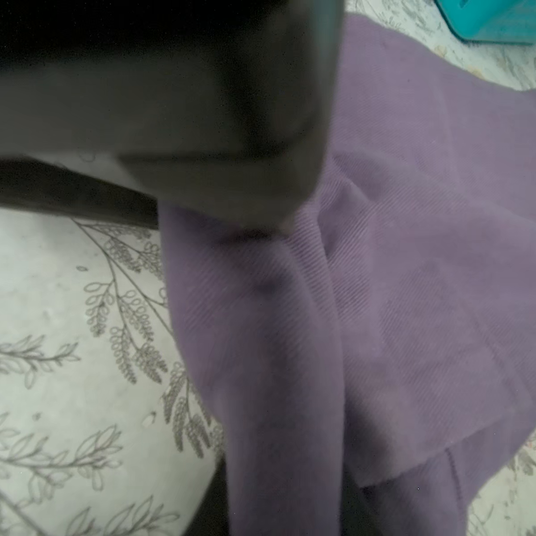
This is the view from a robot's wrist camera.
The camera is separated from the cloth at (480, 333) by 14.4 cm.
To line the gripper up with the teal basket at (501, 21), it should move 18.5 cm right and 14.9 cm up.
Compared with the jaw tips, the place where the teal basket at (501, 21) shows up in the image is higher.
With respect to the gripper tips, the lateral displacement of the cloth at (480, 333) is 9.4 cm right.
